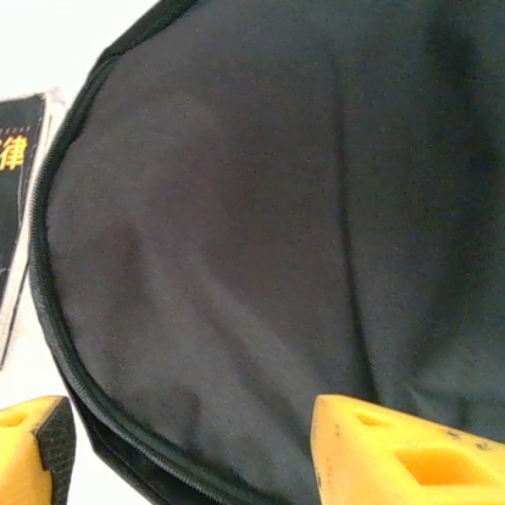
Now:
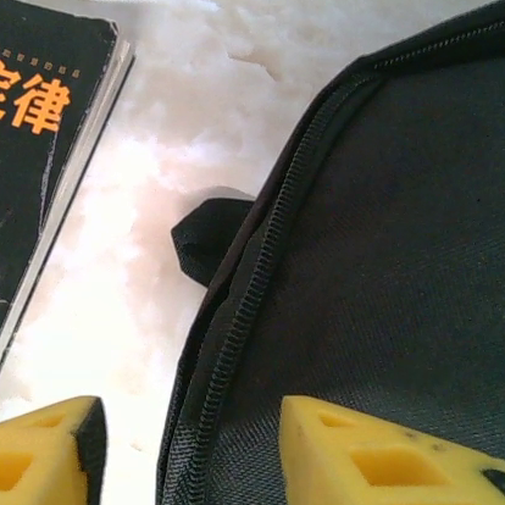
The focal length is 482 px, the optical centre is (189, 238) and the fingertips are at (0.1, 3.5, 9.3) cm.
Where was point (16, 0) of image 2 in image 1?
out of view
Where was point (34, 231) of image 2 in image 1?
[16, 223]
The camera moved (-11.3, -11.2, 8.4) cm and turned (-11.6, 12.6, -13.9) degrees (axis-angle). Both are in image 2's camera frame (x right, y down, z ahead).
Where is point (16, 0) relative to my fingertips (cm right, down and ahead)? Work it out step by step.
In image 1: out of view, so can't triangulate
Depth: about 23.8 cm
Right of the camera: about -8.6 cm
Down from the camera: about -11.9 cm
Offset = (right, down, depth) - fingertips = (-8.6, -11.9, 23.8) - (0.1, 3.5, 9.3) = (-8.7, -15.4, 14.5) cm
Is that point where the fingertips would close? no
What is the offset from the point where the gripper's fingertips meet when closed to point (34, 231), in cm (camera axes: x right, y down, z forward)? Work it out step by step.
In image 1: (16, 223)
Lens distortion: small
With the camera's turn undone = (16, 223) rotated by (11.6, -12.6, 13.9) degrees = (-102, 54)
Disparity in y = 54 - 231 = -177 px
Pixels from centre = 54 - 238 = -184 px
Depth = (focal length * move down - pixels from centre * move ahead) / disparity = (482 * (-11.2) - (-184) * 8.4) / (-177) = (-5398.4 - (-1545.6)) / (-177) = -3852.8 / (-177) = 21.8 cm
Right of the camera = (x - centre x) * depth / focal length = (34 - 189) * 21.8 / 482 = -7.0 cm
Down from the camera = (y - centre y) * depth / focal length = (231 - 238) * 21.8 / 482 = -0.3 cm
Offset = (right, down, depth) - fingertips = (-7.0, -0.3, 21.8) - (0.1, 3.5, 9.3) = (-7.1, -3.8, 12.5) cm
Is that point where the fingertips would close? no
